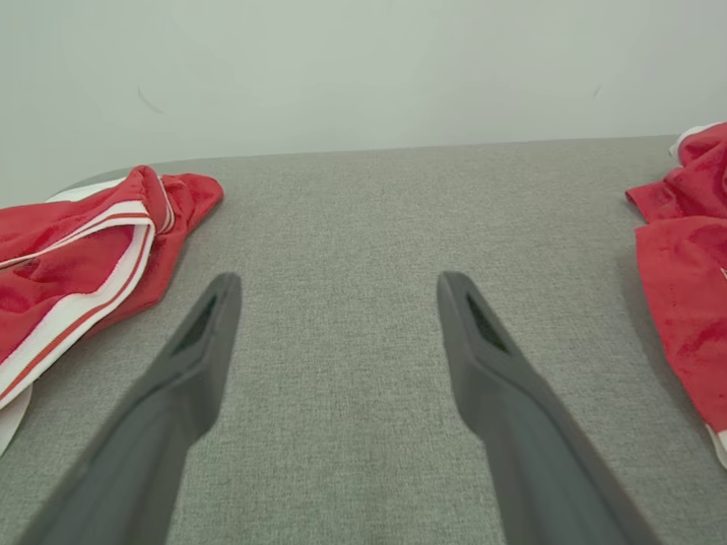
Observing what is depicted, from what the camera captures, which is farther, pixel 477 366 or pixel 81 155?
pixel 81 155

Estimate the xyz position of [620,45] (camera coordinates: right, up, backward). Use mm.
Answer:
(298, 264, -575)

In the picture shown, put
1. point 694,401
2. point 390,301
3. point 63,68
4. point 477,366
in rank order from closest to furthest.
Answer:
point 477,366, point 694,401, point 390,301, point 63,68

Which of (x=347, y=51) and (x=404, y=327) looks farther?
(x=347, y=51)

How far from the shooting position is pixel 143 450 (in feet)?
0.22

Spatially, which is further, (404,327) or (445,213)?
(445,213)

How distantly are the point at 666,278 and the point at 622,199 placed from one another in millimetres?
116

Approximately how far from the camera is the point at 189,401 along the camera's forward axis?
0.259 feet

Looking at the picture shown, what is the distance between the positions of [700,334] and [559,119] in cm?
45.8

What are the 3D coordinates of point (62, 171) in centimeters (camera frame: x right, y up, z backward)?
(-38.6, 13.0, -60.6)

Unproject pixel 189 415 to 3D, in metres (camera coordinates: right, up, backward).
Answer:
(-0.028, -0.023, -0.080)

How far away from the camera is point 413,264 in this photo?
289 mm

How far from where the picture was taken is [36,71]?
539 millimetres

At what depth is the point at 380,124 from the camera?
60.6cm

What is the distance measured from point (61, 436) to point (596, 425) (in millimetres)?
225

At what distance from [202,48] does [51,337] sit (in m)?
0.43

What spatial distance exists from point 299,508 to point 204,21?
0.52m

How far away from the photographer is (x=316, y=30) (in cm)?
54.0

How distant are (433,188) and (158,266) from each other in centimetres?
19.9

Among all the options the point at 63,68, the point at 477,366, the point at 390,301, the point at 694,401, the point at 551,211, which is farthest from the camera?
the point at 63,68

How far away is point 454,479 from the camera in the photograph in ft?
0.64

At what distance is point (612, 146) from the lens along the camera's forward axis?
44.0 cm

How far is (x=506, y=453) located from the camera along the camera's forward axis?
0.241ft
